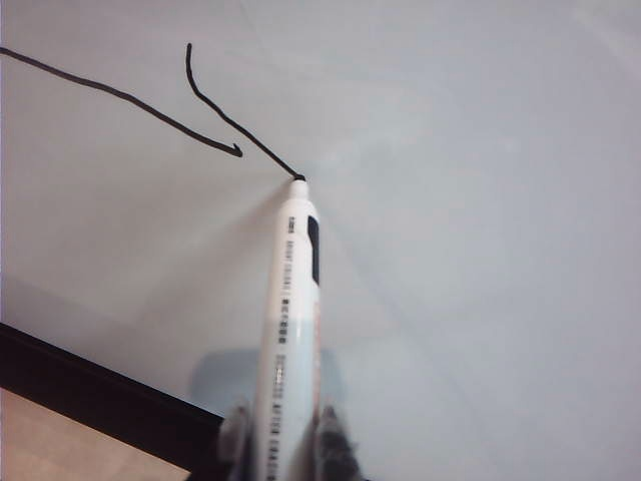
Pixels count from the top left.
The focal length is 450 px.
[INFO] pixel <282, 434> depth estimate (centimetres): 8
